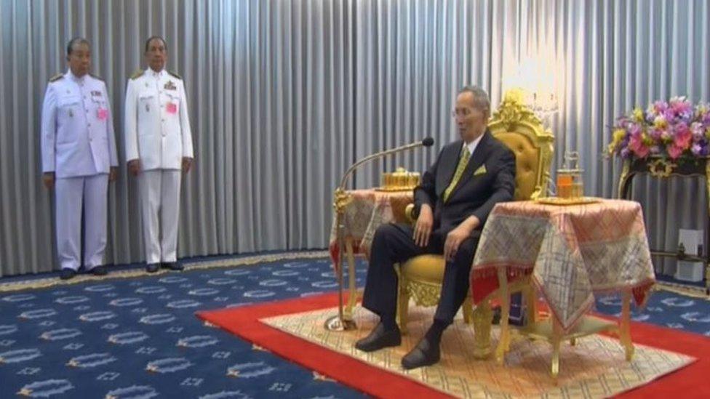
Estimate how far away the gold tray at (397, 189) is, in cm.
370.7
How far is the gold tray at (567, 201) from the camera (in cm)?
293.6
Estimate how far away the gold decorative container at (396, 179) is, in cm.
375.8
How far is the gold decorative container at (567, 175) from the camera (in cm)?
295.7
